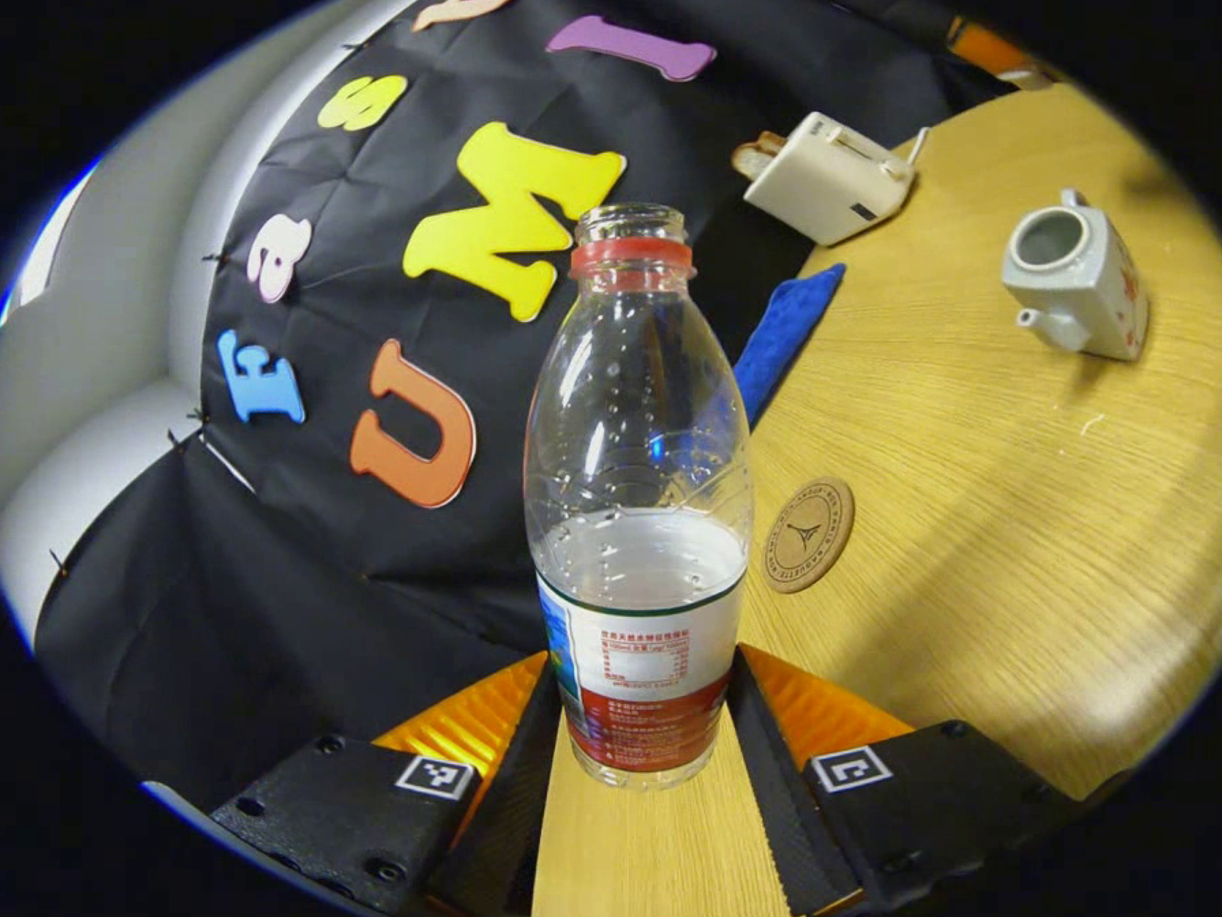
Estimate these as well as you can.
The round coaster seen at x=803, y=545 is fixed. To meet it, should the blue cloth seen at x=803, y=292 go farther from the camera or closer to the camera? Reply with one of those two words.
closer

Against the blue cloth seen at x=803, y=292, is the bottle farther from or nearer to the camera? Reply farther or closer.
closer

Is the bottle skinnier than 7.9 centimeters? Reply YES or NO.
YES

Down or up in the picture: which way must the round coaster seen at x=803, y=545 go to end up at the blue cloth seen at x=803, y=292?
up

